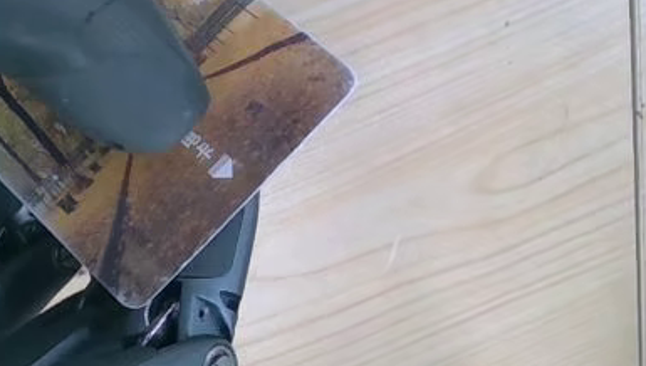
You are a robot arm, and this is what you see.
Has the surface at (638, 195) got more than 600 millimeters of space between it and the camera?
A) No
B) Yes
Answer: A)
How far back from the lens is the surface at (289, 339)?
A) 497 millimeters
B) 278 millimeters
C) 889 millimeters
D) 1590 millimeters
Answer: B)
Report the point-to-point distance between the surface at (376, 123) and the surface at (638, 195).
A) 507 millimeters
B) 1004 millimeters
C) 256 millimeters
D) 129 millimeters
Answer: D)
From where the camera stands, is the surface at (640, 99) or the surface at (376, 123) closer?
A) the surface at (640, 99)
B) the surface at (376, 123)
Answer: B)
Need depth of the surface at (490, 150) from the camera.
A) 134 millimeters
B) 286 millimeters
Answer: B)
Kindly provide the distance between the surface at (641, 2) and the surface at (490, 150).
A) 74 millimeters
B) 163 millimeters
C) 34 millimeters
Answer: A)
